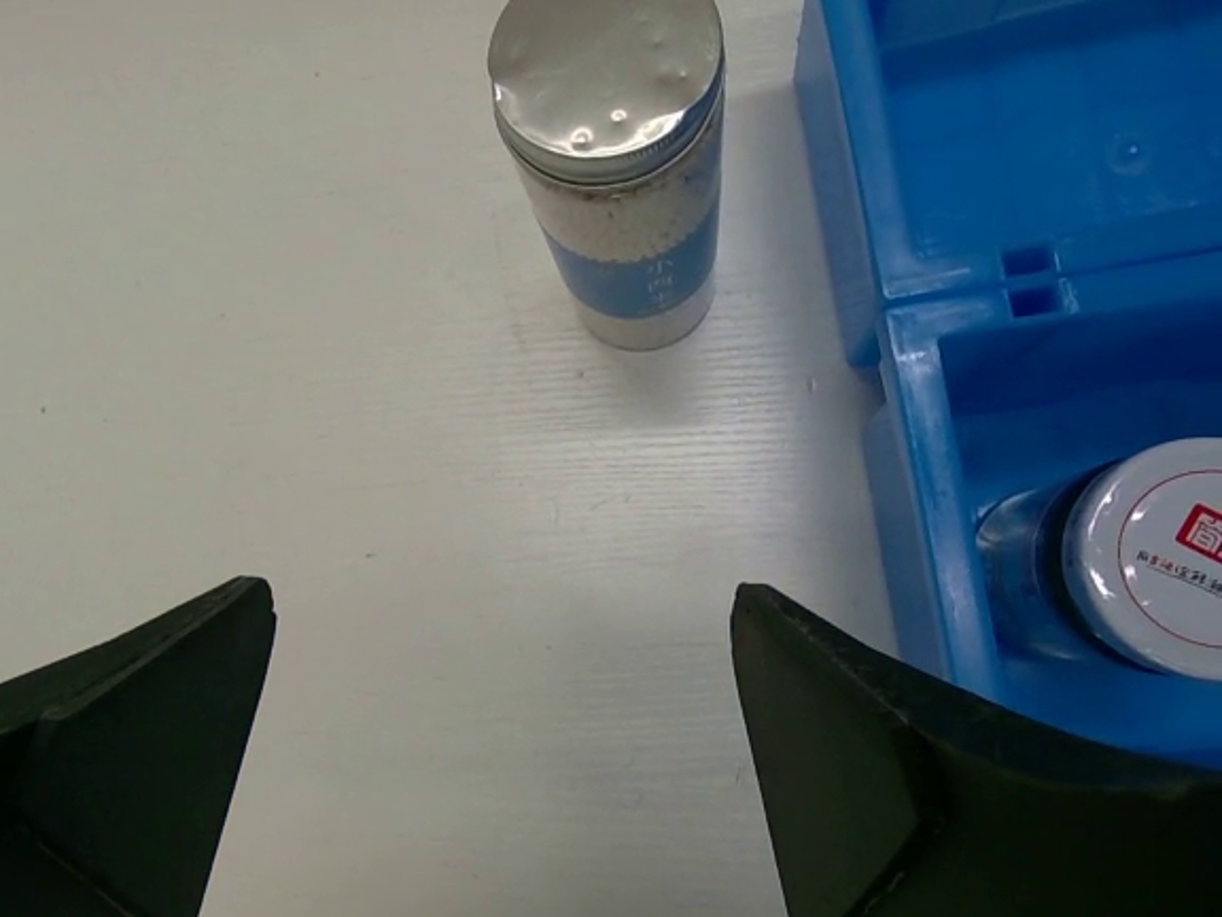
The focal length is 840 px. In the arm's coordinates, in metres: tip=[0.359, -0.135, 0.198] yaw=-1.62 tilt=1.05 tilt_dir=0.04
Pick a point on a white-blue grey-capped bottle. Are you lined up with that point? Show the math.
White-blue grey-capped bottle: at (607, 75)
Going straight down, the gripper lands at: (593, 621)
Error right in the image ≈ 0.019 m
Error up in the image ≈ 0.126 m
Image right, in the arm's axes = (cos(yaw), sin(yaw)) = (cos(-1.62), sin(-1.62)) = (-0.049, -0.999)
Image up, in the arm's axes = (-sin(yaw), cos(yaw)) = (0.999, -0.049)
Move = error right × image right + error up × image up = 0.019 × (-0.049, -0.999) + 0.126 × (0.999, -0.049) = (0.125, -0.025) m
New position = tip + move = (0.359, -0.135) + (0.125, -0.025) = (0.484, -0.160) m
Distance to move = √(0.125² + (-0.025)²) = 0.127 m
Lined up (within 0.02 m)? 0.127 ≥ 0.02, so no
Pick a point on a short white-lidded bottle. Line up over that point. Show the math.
Short white-lidded bottle: at (1110, 557)
Going straight down, the gripper lands at: (593, 621)
Error right in the image ≈ 0.140 m
Error up in the image ≈ 0.014 m
Image right, in the arm's axes = (cos(yaw), sin(yaw)) = (cos(-1.62), sin(-1.62)) = (-0.049, -0.999)
Image up, in the arm's axes = (-sin(yaw), cos(yaw)) = (0.999, -0.049)
Move = error right × image right + error up × image up = 0.140 × (-0.049, -0.999) + 0.014 × (0.999, -0.049) = (0.007, -0.141) m
New position = tip + move = (0.359, -0.135) + (0.007, -0.141) = (0.366, -0.276) m
Distance to move = √(0.007² + (-0.141)²) = 0.141 m
Already lined up (within 0.02 m)? 0.141 ≥ 0.02, so no
